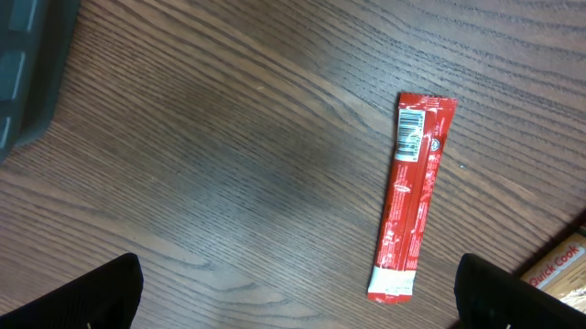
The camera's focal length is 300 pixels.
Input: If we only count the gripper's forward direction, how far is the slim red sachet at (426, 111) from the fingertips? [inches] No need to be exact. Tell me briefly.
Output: Roughly 4 inches.
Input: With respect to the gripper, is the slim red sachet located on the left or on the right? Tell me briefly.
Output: Should be right.
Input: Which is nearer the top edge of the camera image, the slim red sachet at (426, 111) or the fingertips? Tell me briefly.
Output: The slim red sachet at (426, 111) is closer to the top edge than the fingertips.
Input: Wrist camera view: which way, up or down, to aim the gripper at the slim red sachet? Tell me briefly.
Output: In the picture, up.
